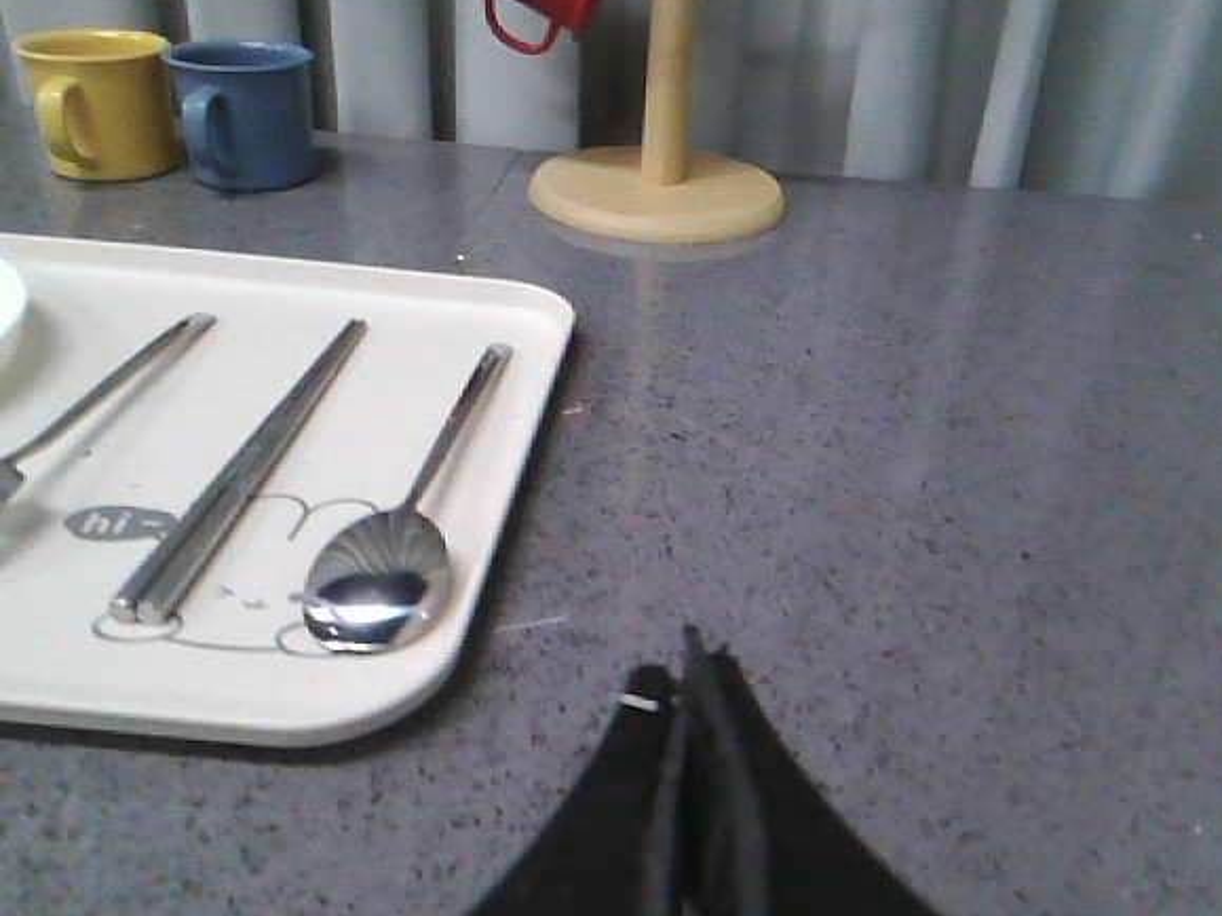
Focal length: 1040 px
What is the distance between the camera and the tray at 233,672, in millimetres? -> It's roughly 261mm from the lens.
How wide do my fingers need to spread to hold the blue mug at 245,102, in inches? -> Looks like 2.7in.
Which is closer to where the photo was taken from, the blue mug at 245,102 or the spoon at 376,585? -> I'd say the spoon.
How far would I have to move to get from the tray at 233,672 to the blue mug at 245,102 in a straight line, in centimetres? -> They're about 39.1cm apart.
